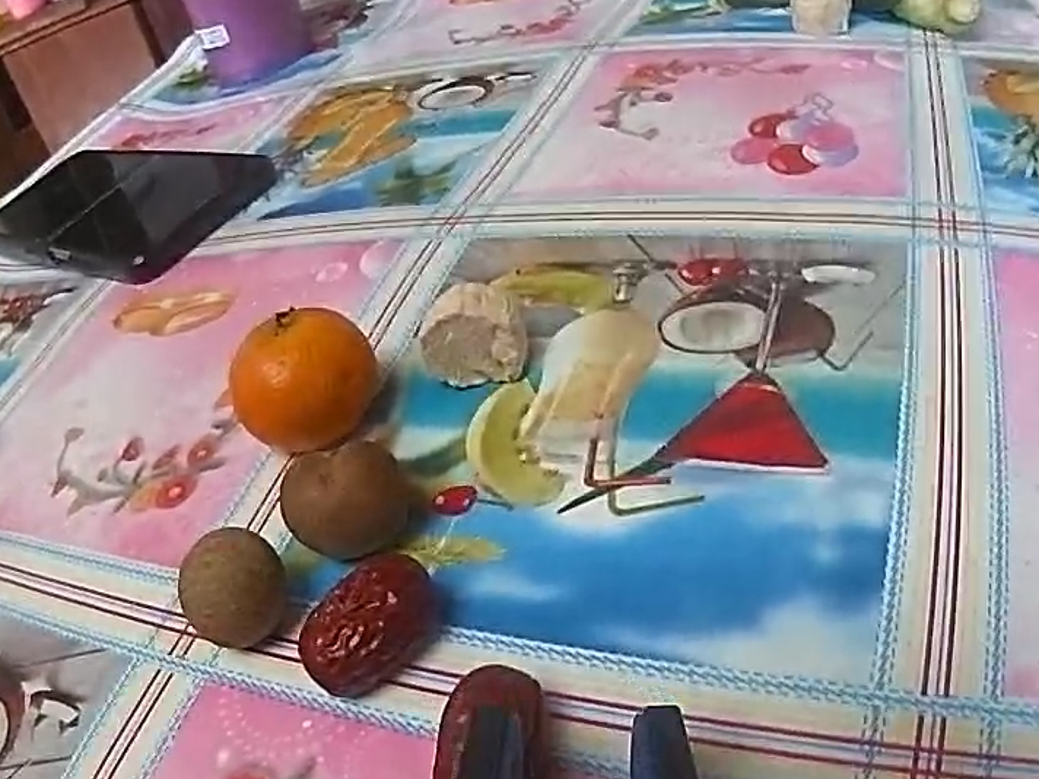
the red date at (372,617) actual length	3 cm
true width of the red date at (372,617)	2 cm
direct distance the red date at (372,617)–the small orange at (308,366)	7 cm
the red date at (372,617) distance to camera	15 cm
